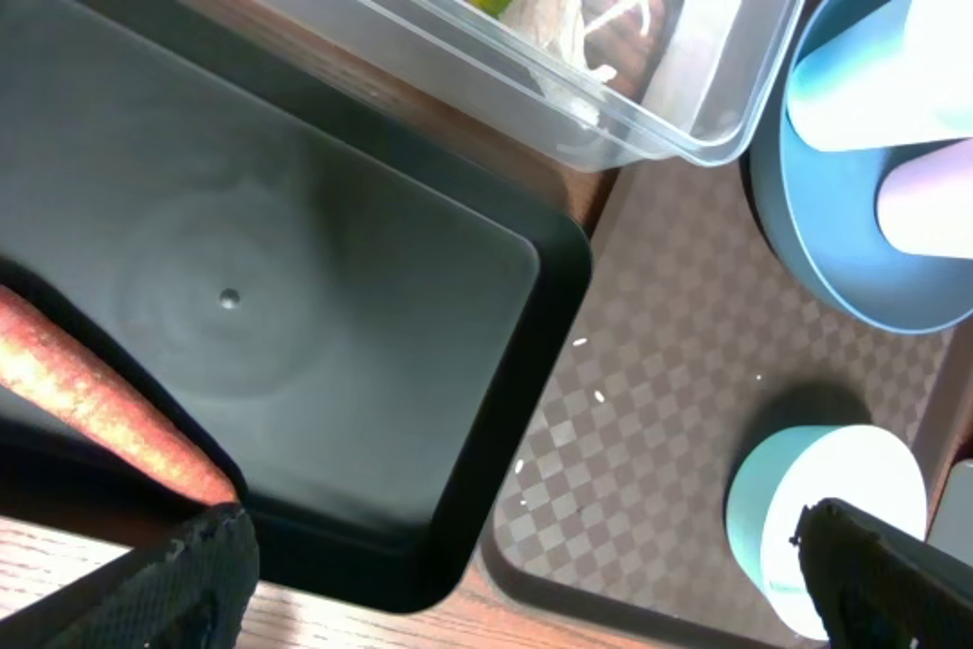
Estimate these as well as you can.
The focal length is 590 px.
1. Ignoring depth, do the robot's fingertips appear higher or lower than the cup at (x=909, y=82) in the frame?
Lower.
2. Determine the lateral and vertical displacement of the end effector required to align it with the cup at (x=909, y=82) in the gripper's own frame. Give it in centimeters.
17.6 centimeters to the right and 5.6 centimeters up.
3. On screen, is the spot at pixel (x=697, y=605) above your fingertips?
No.
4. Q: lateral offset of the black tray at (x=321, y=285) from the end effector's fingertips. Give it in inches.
3.5 inches to the left.
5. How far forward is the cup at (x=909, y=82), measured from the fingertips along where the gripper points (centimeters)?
About 21.6 centimeters.
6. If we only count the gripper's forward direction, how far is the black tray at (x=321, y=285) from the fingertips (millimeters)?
About 172 millimeters.
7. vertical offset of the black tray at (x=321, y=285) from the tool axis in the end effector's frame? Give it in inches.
1.1 inches down.
